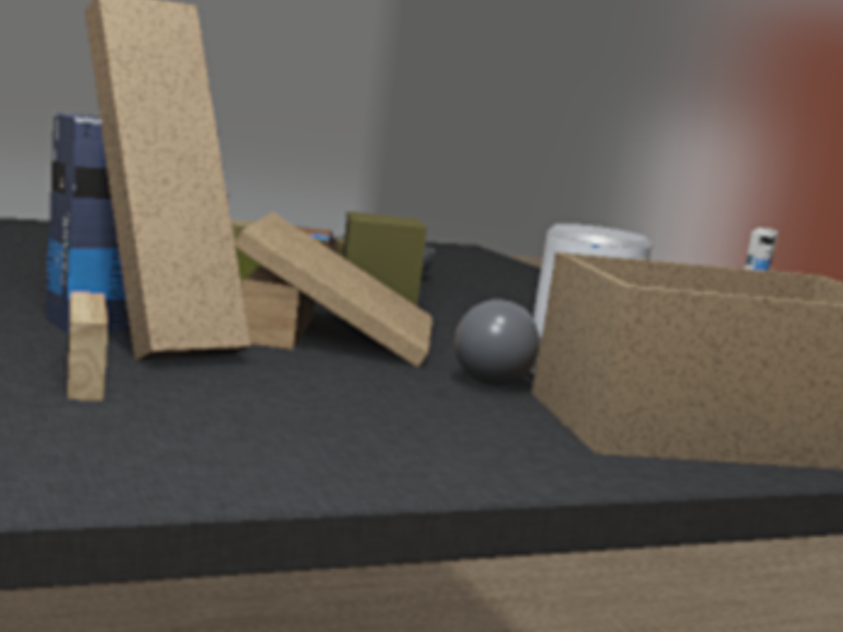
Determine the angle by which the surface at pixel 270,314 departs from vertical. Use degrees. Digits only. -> 0
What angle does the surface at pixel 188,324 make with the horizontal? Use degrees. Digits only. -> 62
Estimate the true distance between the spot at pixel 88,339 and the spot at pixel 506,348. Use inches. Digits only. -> 11.0
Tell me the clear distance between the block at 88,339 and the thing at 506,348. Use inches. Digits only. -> 9.5
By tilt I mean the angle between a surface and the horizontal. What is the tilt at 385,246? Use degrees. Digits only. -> 90
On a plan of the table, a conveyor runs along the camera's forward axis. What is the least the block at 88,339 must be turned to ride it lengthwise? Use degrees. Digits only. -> 19
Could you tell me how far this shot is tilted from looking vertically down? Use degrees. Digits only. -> 79
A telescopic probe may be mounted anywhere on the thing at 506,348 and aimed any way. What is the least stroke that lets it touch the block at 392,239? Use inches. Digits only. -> 8.2
